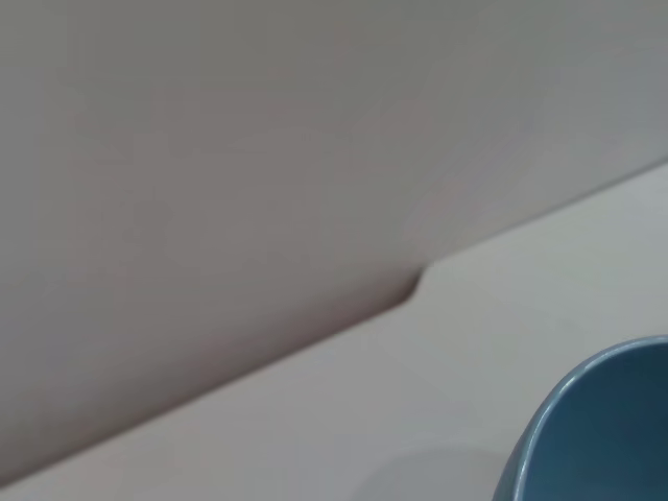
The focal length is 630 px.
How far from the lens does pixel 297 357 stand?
390 millimetres

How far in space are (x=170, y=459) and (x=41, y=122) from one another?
178 mm

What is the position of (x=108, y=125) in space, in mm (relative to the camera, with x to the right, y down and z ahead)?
(-86, -50, 253)

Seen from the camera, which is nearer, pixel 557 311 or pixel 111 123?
pixel 111 123

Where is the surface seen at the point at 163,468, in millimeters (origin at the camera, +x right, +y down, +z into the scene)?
(-82, 107, 320)

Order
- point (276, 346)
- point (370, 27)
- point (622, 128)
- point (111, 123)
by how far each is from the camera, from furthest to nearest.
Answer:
point (622, 128)
point (276, 346)
point (370, 27)
point (111, 123)

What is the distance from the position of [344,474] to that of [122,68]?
0.220 meters

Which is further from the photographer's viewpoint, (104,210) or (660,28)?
(660,28)

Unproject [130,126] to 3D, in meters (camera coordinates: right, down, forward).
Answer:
(-0.079, -0.051, 0.259)

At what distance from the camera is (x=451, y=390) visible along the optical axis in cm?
38.1

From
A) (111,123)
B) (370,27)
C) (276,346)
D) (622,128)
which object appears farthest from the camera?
(622,128)

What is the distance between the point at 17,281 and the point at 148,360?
0.097 metres

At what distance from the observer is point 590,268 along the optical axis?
1.626ft

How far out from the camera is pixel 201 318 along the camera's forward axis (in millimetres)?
355

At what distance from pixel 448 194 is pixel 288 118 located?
16.5 cm

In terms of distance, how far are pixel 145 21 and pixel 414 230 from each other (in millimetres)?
246

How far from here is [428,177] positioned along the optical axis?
0.409 metres

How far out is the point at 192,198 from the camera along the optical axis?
0.985 ft

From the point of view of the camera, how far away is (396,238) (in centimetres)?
42.8

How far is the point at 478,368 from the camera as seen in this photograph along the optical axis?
0.398m

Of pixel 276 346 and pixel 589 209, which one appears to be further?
pixel 589 209

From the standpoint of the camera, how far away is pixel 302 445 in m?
0.339

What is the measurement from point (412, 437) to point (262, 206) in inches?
5.96
